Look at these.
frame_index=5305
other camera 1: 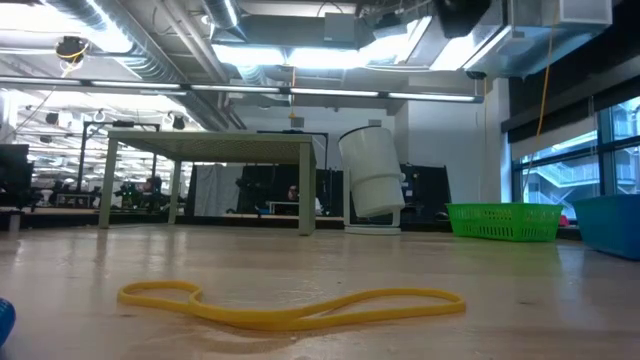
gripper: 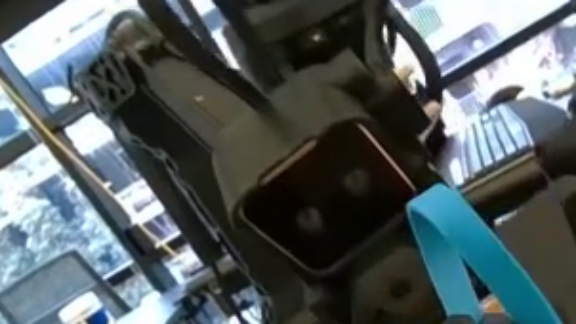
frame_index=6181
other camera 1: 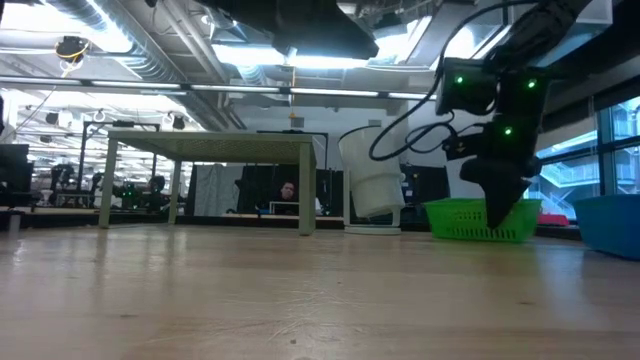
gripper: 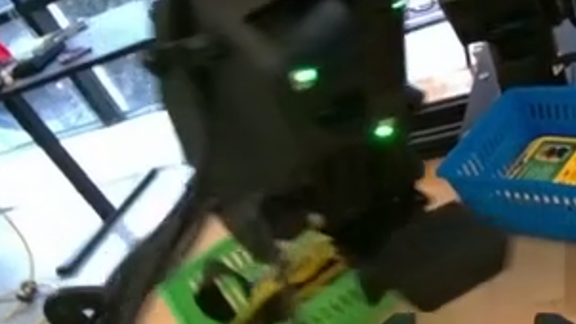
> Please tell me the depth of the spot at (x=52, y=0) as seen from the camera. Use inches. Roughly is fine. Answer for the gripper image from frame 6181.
It's about 147 in away.
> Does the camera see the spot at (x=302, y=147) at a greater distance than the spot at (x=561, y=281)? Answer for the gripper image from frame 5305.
yes
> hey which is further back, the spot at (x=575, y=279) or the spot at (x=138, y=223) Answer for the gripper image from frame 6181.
Probably the spot at (x=138, y=223).
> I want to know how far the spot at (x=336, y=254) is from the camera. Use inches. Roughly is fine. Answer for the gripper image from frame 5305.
It's roughly 8 in from the lens.
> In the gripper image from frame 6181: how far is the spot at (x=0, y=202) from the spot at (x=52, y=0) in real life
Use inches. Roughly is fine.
Straight line: 45 in.
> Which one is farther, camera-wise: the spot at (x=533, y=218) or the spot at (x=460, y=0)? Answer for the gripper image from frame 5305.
The spot at (x=460, y=0) sits farther back.
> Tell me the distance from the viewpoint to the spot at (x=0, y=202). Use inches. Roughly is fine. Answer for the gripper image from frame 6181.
Around 151 in.
